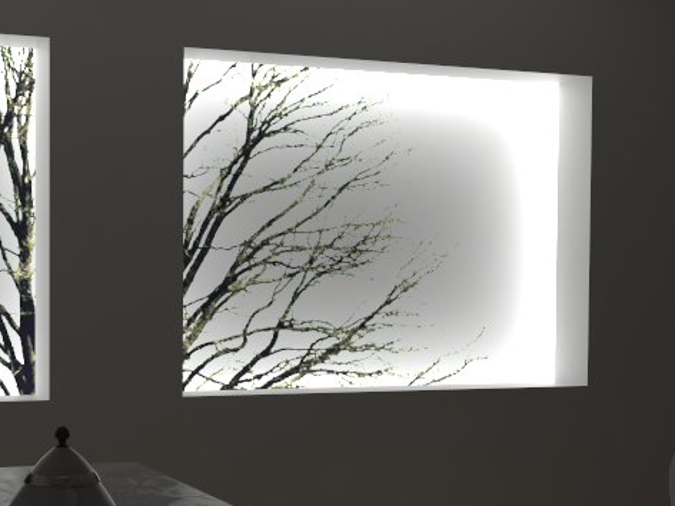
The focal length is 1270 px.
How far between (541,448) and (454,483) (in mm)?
420

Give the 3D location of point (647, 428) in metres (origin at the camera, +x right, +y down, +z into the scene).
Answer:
(1.29, 0.74, 5.44)

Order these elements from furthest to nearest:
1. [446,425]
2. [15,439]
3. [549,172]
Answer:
[549,172] → [446,425] → [15,439]

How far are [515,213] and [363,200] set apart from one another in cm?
74

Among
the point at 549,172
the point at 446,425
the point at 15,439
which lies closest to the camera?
the point at 15,439

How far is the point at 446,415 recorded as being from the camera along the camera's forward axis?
16.5ft

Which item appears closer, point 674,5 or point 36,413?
point 36,413

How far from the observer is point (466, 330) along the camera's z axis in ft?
18.2

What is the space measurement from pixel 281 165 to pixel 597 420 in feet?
5.48

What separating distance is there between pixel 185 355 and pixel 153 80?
1.12m

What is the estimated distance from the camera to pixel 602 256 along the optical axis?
5.35m

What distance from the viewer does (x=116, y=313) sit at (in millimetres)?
4435

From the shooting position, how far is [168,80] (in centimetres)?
454

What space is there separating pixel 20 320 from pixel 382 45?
173cm

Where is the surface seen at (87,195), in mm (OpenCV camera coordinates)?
(-872, -205, 4398)

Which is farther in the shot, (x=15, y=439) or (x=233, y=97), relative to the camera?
(x=233, y=97)

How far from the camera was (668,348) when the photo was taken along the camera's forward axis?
5.49 metres

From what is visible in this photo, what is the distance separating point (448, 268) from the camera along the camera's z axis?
5.51 meters

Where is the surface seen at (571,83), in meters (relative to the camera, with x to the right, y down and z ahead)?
(0.96, -0.70, 5.47)

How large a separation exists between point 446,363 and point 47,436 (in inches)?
74.5

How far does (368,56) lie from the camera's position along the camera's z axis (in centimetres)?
490

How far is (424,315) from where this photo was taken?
5450 mm

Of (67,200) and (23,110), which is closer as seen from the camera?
(67,200)
